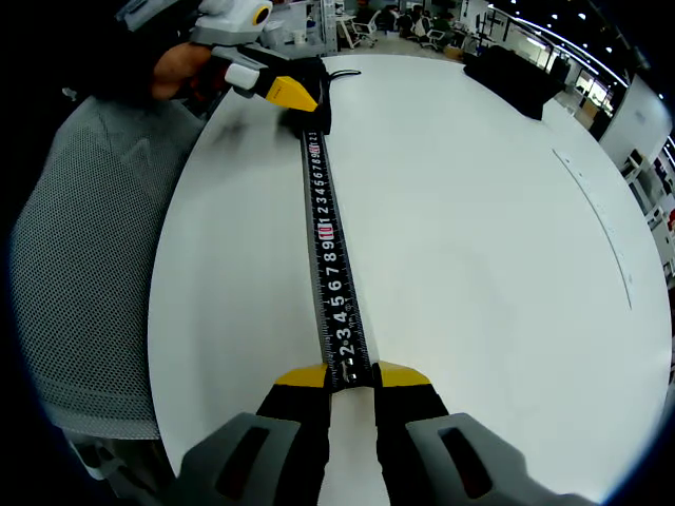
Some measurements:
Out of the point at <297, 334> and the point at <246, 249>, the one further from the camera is the point at <246, 249>.
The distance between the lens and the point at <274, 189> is 18.8 centimeters.
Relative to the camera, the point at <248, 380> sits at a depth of 12.2 centimeters.
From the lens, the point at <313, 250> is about 15.0 centimeters away.
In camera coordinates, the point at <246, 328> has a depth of 13.7 centimeters.
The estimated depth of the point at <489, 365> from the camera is 11.9 centimeters.
